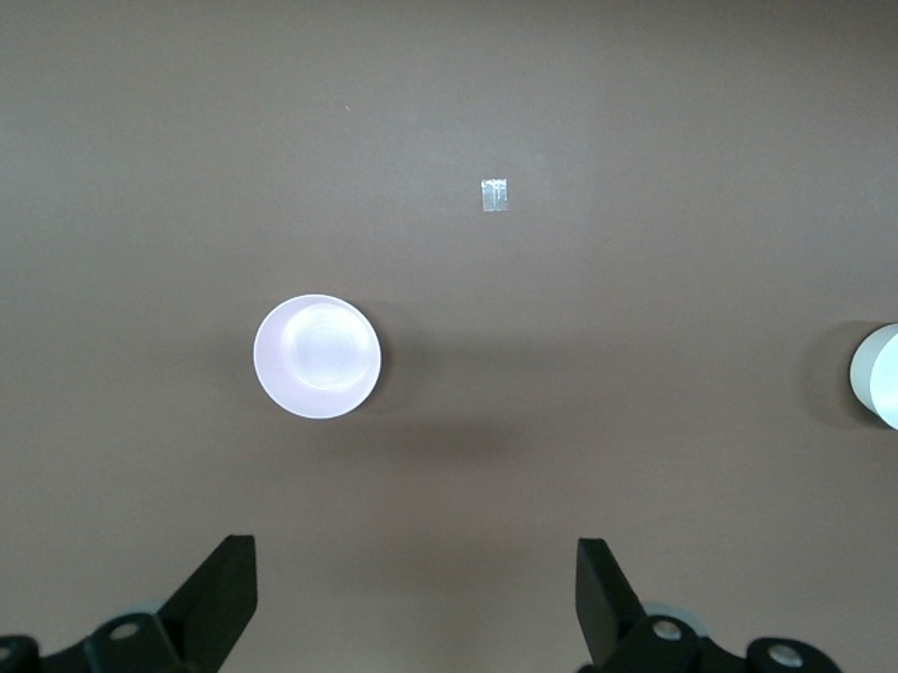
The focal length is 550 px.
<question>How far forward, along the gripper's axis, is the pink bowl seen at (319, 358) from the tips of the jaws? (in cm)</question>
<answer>39.5 cm.</answer>
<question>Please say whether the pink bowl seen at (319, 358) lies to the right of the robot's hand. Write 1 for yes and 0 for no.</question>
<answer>0</answer>
